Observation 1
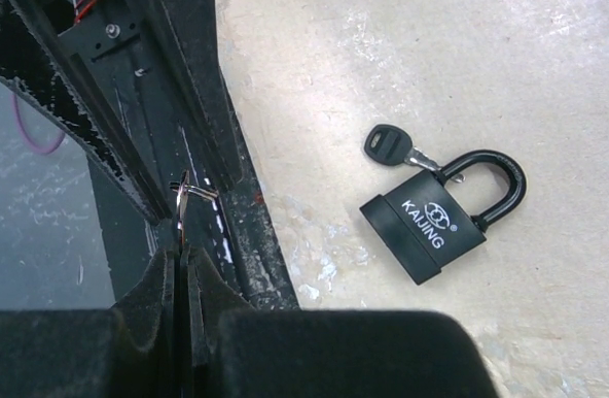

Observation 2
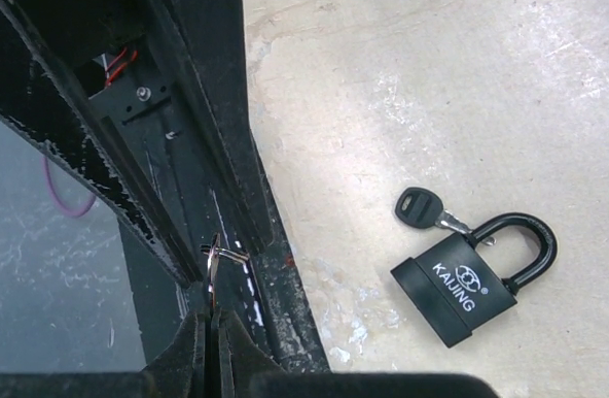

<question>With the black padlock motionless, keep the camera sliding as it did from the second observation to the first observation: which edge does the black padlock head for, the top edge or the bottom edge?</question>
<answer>the top edge</answer>
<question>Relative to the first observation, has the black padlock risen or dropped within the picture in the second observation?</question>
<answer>dropped</answer>
